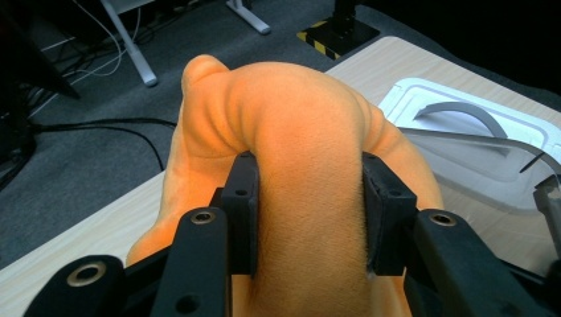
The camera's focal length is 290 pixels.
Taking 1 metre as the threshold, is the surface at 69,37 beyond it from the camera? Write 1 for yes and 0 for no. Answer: 1
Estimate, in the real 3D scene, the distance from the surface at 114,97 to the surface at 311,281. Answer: Just about 1.8 metres.
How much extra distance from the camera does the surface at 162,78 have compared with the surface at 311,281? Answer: About 1.5 metres.
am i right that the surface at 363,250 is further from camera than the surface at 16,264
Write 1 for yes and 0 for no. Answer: 0
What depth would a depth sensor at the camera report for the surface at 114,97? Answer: It's 1.6 metres away.
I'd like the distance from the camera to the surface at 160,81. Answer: Roughly 1.6 metres from the viewpoint.
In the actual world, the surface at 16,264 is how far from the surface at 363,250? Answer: Somewhere around 0.5 metres.
